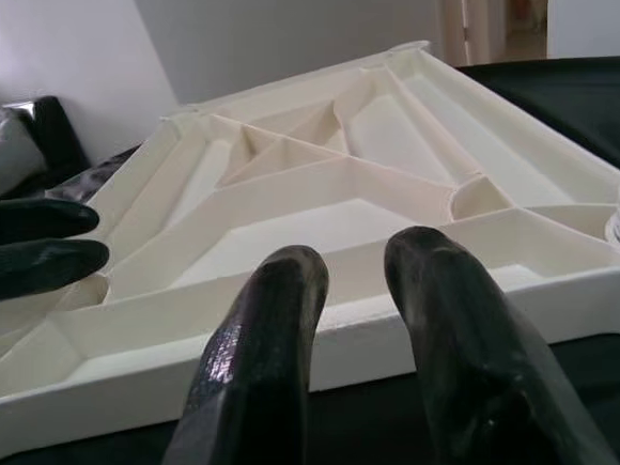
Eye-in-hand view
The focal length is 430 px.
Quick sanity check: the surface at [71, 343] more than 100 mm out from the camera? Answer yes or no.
yes
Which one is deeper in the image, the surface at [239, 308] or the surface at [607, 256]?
surface at [607, 256]
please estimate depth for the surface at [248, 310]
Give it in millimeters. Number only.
69
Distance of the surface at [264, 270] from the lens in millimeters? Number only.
80
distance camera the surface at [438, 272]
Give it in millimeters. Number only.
74
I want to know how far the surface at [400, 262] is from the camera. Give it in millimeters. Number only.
91
